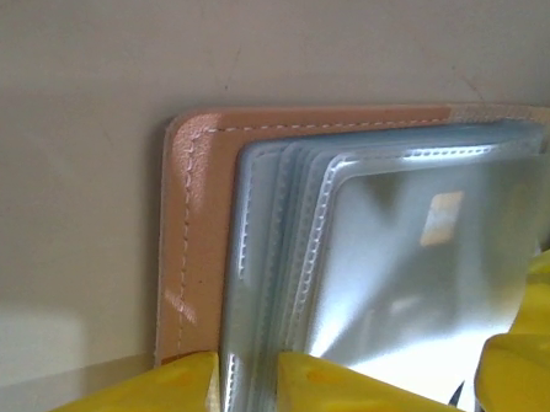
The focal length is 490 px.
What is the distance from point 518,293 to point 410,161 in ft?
0.18

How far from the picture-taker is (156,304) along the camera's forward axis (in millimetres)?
87

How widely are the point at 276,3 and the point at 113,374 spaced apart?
72 mm

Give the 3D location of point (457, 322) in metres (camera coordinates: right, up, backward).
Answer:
(0.041, -0.026, -0.112)

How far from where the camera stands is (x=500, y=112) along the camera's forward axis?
106mm

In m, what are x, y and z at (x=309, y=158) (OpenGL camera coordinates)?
(0.005, 0.008, -0.077)

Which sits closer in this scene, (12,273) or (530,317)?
(12,273)

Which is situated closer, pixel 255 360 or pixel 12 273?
pixel 12 273

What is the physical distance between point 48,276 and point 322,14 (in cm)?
6.1

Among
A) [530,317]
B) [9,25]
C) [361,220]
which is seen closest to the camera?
[9,25]

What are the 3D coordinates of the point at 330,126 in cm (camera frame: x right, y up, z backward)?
(0.9, 1.4, -8.3)

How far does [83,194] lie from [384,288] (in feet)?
0.19

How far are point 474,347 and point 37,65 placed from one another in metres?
0.11

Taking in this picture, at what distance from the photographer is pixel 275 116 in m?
0.08

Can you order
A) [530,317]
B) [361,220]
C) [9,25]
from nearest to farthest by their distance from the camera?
1. [9,25]
2. [361,220]
3. [530,317]

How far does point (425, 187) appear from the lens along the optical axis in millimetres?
90

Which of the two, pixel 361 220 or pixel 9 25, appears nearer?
pixel 9 25

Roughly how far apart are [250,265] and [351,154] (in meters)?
0.03

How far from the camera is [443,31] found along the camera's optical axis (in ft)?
0.30

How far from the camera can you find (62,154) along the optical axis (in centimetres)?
6.8

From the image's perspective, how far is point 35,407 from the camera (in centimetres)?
8.4

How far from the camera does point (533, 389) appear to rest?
3.39 inches

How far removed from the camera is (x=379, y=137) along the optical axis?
0.280 ft
